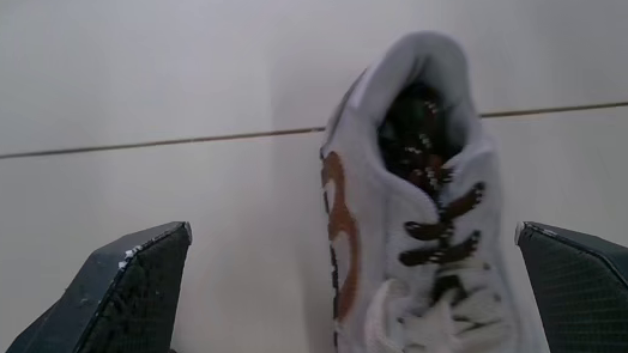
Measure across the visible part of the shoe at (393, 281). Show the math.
True span ≈ 6.1 cm
Opposite edges: (336, 295), (500, 256)
Apparent span = √((500 − 336)² + (295 − 256)²) = 169 px
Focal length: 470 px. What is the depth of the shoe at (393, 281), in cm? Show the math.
Depth = focal length × true span / apparent span = 470 × 6.1 / 169 = 17.0 cm
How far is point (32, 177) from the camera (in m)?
0.22
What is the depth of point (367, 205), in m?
0.16
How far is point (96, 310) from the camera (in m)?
0.06
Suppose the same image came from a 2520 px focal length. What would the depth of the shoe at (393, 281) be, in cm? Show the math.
Depth = focal length × true span / apparent span = 2520 × 6.1 / 169 = 91.0 cm
